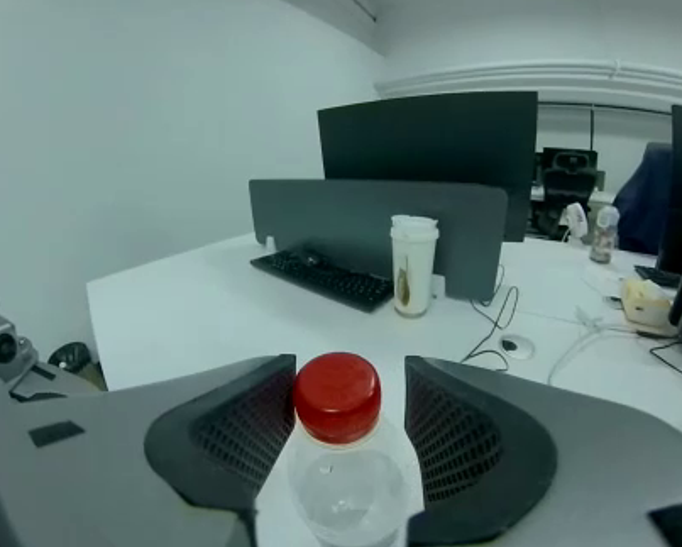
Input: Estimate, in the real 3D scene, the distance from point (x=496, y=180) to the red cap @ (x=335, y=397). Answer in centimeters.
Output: around 59.7 centimeters
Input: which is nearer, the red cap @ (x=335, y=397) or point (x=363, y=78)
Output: the red cap @ (x=335, y=397)
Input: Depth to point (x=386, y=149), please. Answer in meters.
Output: around 0.617 meters
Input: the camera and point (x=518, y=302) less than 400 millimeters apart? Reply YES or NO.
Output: NO
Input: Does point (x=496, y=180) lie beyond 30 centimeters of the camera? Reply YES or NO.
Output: YES
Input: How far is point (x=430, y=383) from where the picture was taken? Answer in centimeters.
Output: around 9.2 centimeters
